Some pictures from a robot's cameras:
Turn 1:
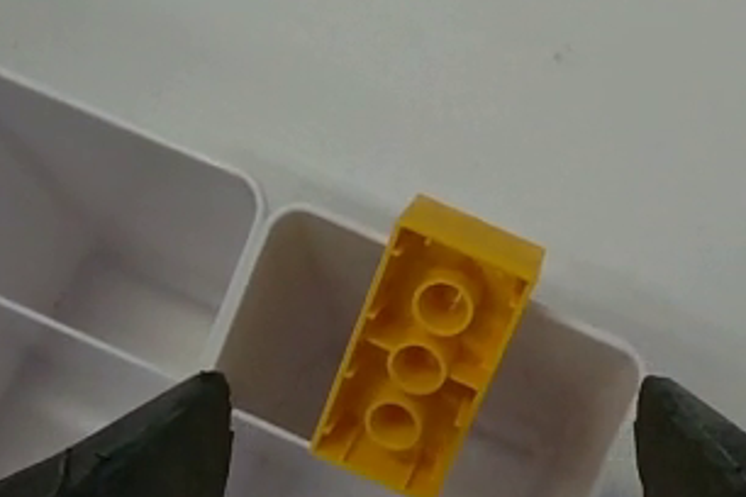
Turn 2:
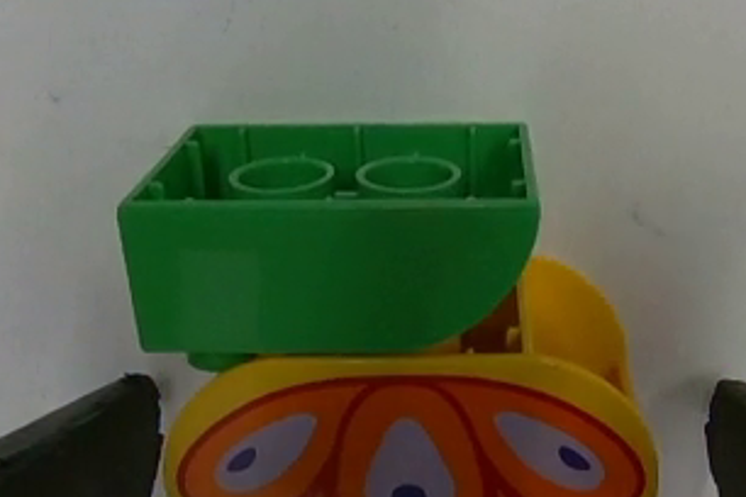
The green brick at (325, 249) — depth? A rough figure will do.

107 mm

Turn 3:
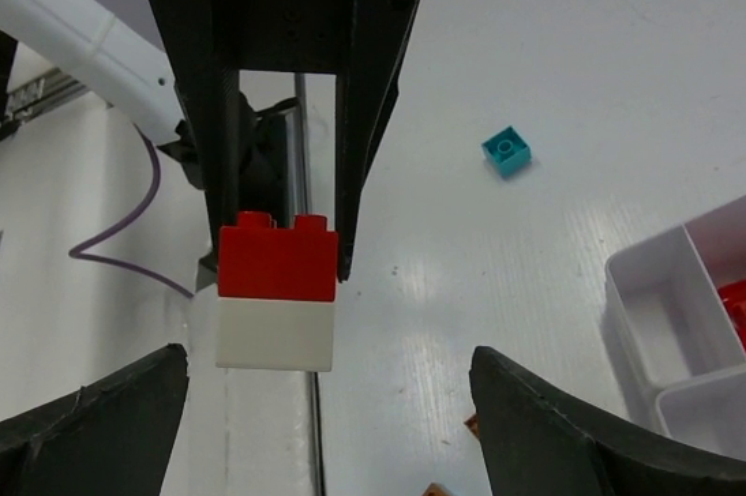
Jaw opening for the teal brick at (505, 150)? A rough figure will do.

39 mm

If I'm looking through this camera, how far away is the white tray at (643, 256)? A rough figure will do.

363 mm

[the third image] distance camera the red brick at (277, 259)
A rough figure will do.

145 mm

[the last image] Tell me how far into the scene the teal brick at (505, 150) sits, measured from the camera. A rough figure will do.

494 mm

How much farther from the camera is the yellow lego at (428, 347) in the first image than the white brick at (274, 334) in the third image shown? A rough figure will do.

58 mm

